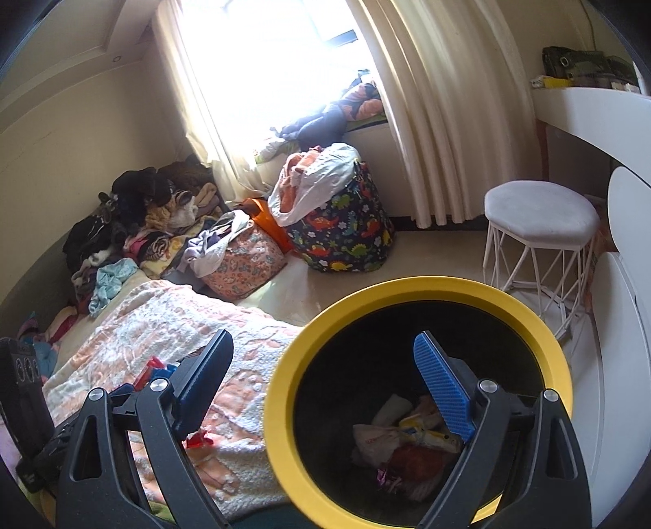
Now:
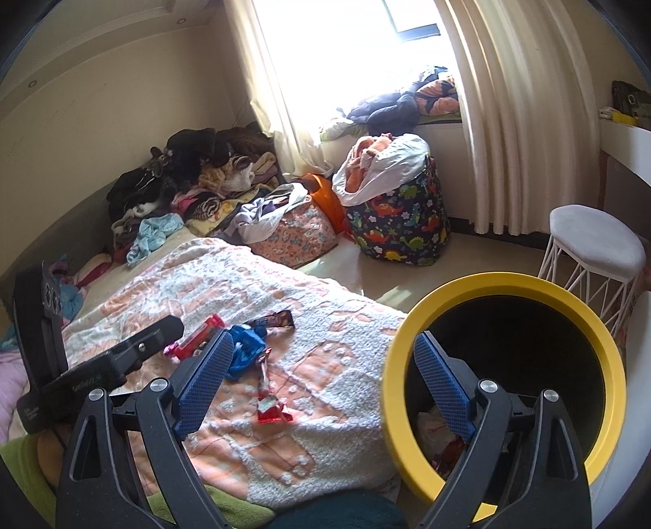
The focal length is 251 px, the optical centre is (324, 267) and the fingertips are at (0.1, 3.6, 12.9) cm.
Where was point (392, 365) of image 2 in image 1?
[273, 391]
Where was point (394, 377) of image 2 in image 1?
[276, 402]
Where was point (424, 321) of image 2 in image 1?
[314, 342]
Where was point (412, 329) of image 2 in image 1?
[299, 352]
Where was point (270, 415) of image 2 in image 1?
[195, 441]
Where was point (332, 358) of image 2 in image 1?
[245, 385]
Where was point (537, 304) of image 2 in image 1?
[454, 303]
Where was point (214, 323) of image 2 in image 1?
[153, 365]
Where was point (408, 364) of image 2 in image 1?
[296, 387]
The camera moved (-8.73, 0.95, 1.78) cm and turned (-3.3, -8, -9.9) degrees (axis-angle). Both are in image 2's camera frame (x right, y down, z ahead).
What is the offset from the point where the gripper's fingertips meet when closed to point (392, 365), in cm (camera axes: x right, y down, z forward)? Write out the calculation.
Same point in image 1: (273, 391)
Lens distortion: too large to triangulate
Estimated depth: about 18.6 cm
Right of the camera: about 5.5 cm
Down from the camera: about 7.9 cm
From the fingertips = (right, down, depth) - fingertips = (5.5, 7.9, 18.6) - (0.1, 3.6, 12.9) = (5.4, 4.3, 5.7) cm
Would the fingertips close on that exact spot? no
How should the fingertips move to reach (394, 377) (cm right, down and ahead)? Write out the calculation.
Same point in image 1: (276, 402)
Lens distortion: too large to triangulate
Estimated depth: about 17.7 cm
Right of the camera: about 5.5 cm
Down from the camera: about 8.6 cm
From the fingertips = (right, down, depth) - fingertips = (5.5, 8.6, 17.7) - (0.1, 3.6, 12.9) = (5.4, 5.0, 4.8) cm
Would the fingertips close on that exact spot? no
